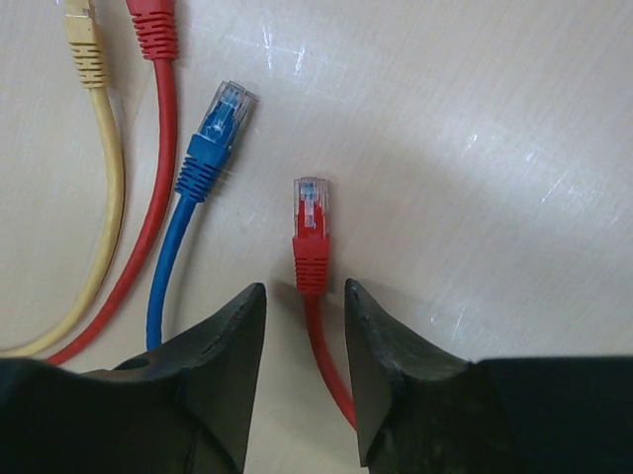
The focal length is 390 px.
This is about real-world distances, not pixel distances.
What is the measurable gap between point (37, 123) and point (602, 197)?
0.700 feet

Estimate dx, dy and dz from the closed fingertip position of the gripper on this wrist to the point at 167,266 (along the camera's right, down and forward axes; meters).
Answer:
(-0.054, -0.009, 0.003)

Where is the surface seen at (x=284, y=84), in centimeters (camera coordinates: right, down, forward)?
(-1.2, -5.5, 13.8)

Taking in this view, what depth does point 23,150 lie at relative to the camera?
0.521ft

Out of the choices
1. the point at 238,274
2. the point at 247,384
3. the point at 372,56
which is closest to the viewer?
the point at 247,384

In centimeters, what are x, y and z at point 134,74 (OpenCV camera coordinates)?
(-6.9, -6.2, 14.5)

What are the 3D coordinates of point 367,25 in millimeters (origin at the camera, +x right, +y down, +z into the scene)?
(16, -72, 130)

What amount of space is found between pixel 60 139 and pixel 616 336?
0.741 ft

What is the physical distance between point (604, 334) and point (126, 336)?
0.193 metres

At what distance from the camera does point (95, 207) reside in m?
0.160

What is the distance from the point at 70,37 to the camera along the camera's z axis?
5.17 inches

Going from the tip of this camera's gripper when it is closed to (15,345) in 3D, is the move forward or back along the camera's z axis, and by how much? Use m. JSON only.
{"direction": "forward", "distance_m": 0.033}

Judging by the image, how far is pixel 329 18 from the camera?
13.1 cm

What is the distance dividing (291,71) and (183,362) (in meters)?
0.105

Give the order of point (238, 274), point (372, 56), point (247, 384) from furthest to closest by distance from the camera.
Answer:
1. point (238, 274)
2. point (372, 56)
3. point (247, 384)

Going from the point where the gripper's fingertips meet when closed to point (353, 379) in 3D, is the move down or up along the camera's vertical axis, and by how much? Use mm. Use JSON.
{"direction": "down", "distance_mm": 23}

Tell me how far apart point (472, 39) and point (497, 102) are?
2.2 cm

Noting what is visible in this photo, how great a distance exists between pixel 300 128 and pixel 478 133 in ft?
0.203

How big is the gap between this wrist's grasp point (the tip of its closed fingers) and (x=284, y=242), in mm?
20

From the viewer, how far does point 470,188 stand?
0.450 ft

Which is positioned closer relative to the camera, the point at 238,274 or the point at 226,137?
the point at 226,137

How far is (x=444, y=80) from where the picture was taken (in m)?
0.130

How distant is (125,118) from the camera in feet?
0.490

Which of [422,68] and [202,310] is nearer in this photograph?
[422,68]

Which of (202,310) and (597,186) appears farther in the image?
(202,310)

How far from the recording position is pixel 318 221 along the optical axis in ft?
0.458

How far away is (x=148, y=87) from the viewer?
14.5 cm
